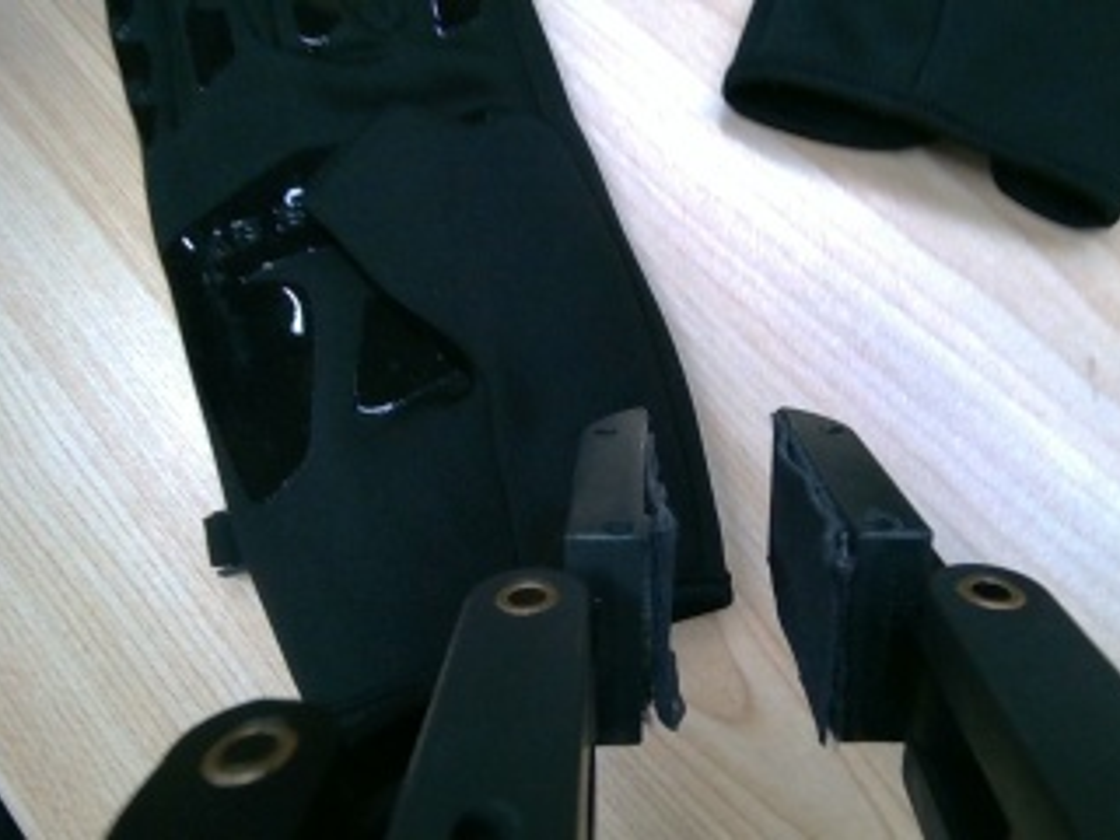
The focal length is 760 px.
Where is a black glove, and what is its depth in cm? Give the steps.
Position in the image: (421, 323)
Edge pixels: (193, 365), (639, 276)
Span in the image = sqrt((639 - 193)**2 + (365 - 276)**2) = 455 px
Real span ~ 9.6 cm
Depth = focal length * real span / span in the image = 760 * 9.6 / 455 = 16.0 cm
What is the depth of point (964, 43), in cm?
16.4
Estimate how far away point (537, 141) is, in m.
0.172
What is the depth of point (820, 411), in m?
0.163
